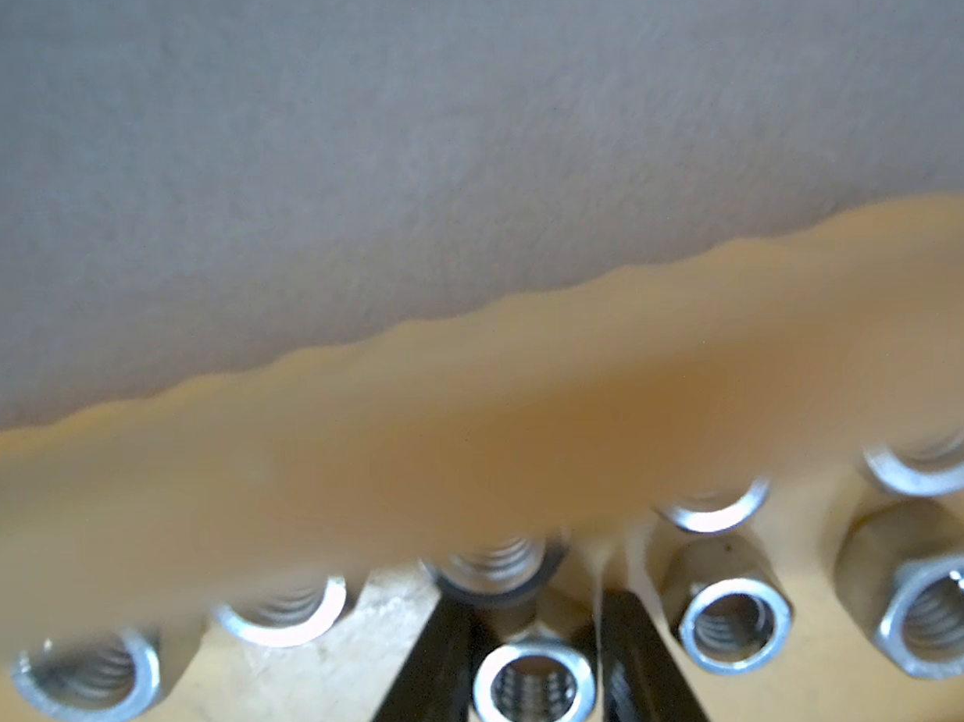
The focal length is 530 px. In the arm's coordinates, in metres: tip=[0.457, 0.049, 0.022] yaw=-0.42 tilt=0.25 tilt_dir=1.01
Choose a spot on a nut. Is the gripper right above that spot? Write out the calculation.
Nut: at (533, 651)
Where the gripper would land: (542, 629)
Error right in the picture ~ -0.002 m
Error up in the picture ~ 0.004 m
Picture right, in the arm's axes = (cos(yaw), sin(yaw)) = (cos(-0.42), sin(-0.42)) = (0.913, -0.408)
Picture up, in the arm's axes = (-sin(yaw), cos(yaw)) = (0.408, 0.913)
Move = error right * picture right + error up * picture up = -0.002 * (0.913, -0.408) + 0.004 * (0.408, 0.913) = (0.000, 0.004) m
New position = tip + move = (0.457, 0.049) + (0.000, 0.004) = (0.457, 0.053) m
Distance to move = sqrt(0.000**2 + 0.004**2) = 0.004 m
Lined up (within 0.02 m)? 0.004 < 0.02, so yes
